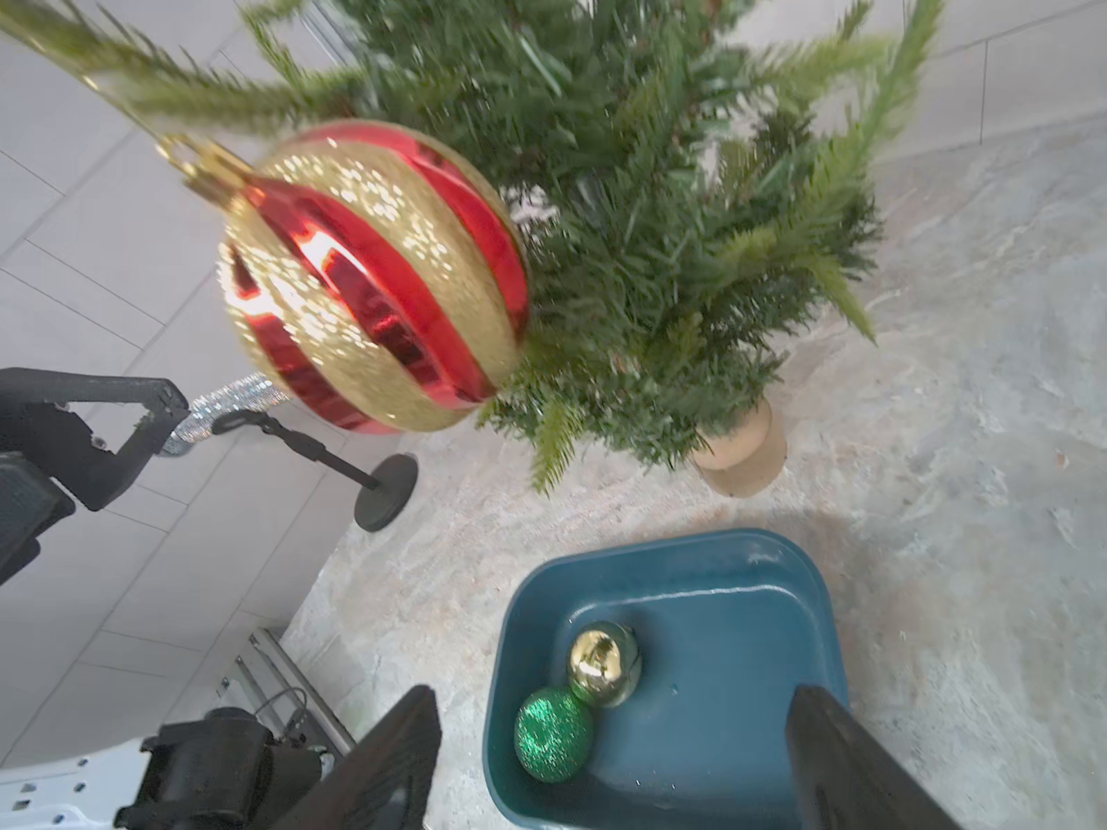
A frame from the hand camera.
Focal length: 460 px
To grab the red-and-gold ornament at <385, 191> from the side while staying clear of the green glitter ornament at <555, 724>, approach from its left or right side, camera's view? left
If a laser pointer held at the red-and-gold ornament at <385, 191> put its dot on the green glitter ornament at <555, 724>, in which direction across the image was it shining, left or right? right
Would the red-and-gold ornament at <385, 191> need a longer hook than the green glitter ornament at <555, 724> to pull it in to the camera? no
